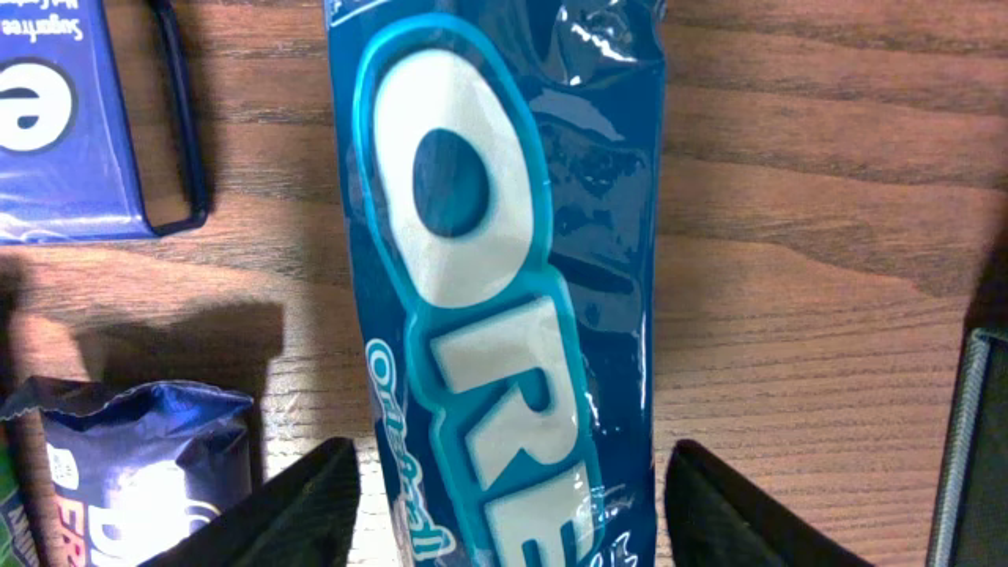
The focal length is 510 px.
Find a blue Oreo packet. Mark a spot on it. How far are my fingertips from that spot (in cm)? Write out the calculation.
Where the fingertips would meet: at (503, 465), depth ~ 9.5 cm
Blue Oreo packet: at (498, 95), depth ~ 5.6 cm
Ahead = object depth - fingertip depth = 5.6 - 9.5 = -3.9 cm
Right of the fingertips ~ 0.0 cm
Down from the fingertips ~ -5.4 cm
Straight-line distance = sqrt(ahead**2 + right**2 + down**2) = sqrt((-3.9)**2 + 0.0**2 + (-5.4)**2) = 6.7 cm
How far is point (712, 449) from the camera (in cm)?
11.4
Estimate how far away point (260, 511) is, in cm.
6.5
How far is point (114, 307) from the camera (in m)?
0.098
